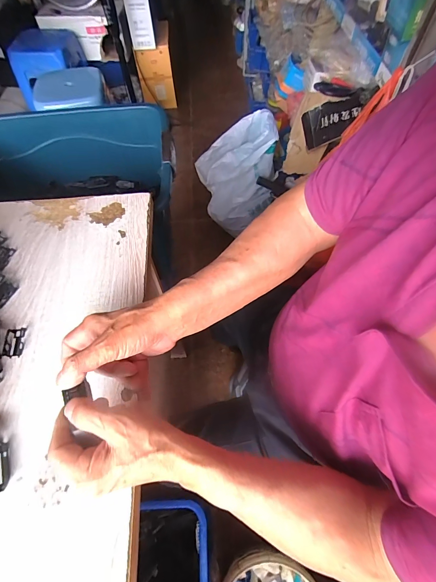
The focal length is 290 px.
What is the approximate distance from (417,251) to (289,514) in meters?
0.258

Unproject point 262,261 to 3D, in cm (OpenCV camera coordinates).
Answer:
(5.2, -3.3, 33.7)

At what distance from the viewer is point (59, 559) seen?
0.892 ft

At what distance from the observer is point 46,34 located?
5.764ft

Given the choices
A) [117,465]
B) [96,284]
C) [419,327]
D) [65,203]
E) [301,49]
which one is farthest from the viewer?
[301,49]

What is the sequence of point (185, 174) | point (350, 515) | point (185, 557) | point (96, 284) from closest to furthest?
point (350, 515)
point (96, 284)
point (185, 557)
point (185, 174)

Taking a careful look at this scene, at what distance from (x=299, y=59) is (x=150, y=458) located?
1.409m

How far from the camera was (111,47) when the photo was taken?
184.0 centimetres

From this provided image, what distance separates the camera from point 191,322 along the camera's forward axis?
1.063ft

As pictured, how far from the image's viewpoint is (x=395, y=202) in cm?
23.5

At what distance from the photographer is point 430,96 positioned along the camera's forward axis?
213mm

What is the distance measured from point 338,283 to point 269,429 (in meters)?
0.291

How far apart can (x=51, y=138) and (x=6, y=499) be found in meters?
0.862

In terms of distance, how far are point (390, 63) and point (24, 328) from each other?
0.751 meters

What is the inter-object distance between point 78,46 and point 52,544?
2.335m

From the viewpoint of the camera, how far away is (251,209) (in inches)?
51.58

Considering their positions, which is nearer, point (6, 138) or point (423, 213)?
point (423, 213)

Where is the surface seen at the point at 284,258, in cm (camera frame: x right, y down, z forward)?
(7.9, -3.8, 34.6)

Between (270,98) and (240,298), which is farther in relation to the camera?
(270,98)

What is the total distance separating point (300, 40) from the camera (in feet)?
3.709

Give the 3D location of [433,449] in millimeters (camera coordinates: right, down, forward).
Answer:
(146, 108, 190)

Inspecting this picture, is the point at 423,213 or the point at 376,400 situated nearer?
the point at 423,213

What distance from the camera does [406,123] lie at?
22.8cm
